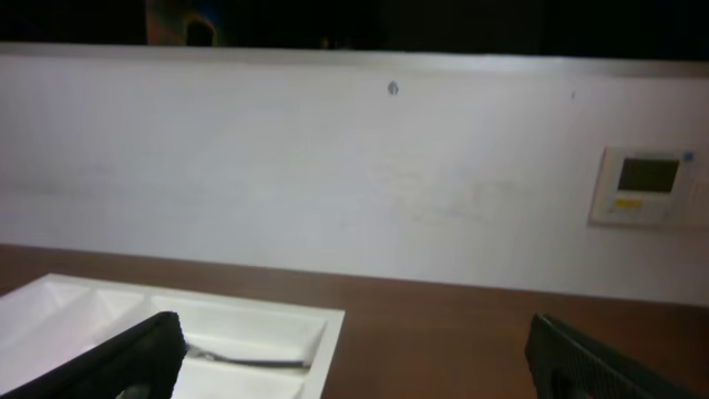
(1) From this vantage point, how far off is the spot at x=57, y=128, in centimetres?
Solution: About 66.2 cm
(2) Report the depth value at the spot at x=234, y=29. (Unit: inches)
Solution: About 24.1 in
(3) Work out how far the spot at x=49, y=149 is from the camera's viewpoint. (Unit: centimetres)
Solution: About 67.3 cm
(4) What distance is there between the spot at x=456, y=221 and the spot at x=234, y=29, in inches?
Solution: About 19.9 in
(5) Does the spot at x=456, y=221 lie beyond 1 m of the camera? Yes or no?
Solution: No
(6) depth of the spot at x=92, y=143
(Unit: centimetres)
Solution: About 66.2 cm
